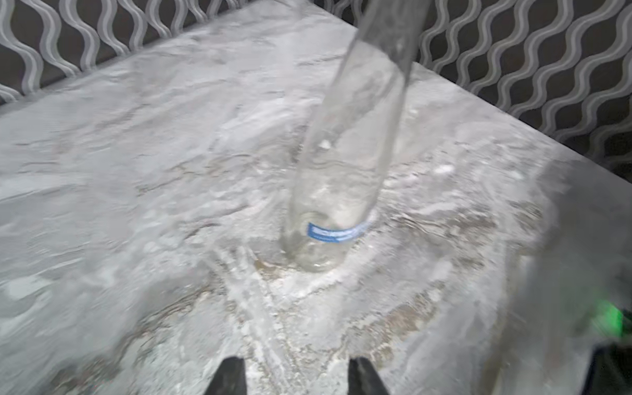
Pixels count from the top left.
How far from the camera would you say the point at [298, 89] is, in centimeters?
approx. 55.0 centimeters
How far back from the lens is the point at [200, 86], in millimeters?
approx. 513 millimeters
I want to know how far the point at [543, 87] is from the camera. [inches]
approx. 23.6 inches
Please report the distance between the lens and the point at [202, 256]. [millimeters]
approx. 364 millimeters
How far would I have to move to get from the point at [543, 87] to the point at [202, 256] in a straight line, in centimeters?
approx. 60.2 centimeters
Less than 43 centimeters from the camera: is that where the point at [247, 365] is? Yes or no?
yes
